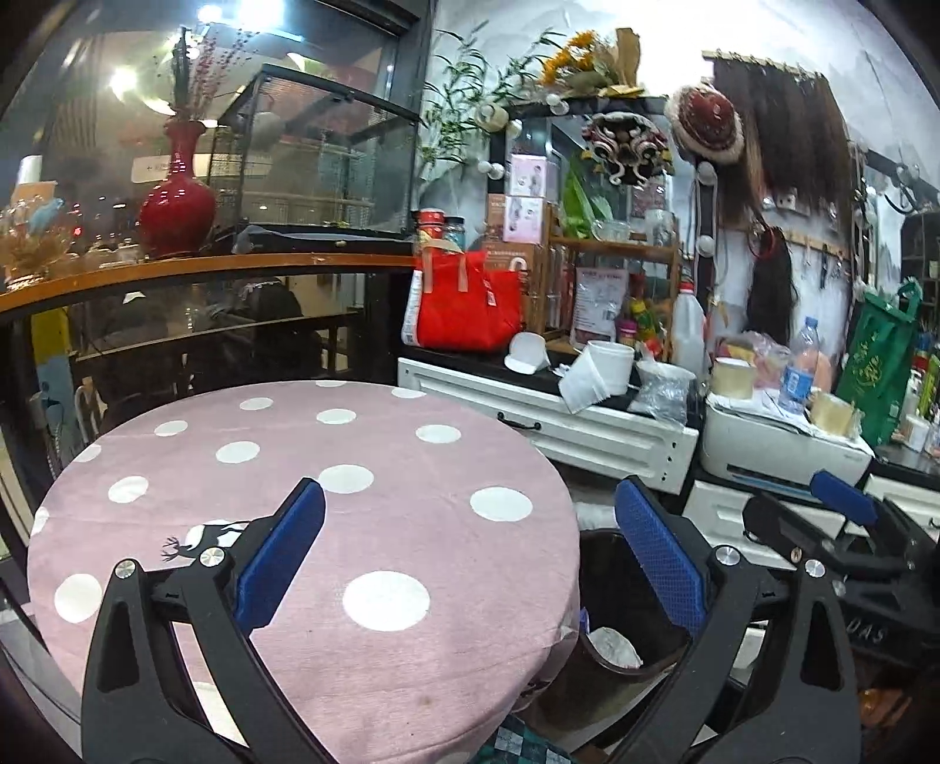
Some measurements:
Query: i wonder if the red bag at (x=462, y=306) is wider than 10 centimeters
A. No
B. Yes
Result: B
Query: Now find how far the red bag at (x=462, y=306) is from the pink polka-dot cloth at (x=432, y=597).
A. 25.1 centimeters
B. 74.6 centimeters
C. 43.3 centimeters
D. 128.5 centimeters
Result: B
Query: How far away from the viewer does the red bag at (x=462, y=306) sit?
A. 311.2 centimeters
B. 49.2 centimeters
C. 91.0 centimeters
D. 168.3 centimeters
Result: C
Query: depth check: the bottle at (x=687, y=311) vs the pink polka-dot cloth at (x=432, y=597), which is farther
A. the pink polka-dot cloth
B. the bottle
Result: B
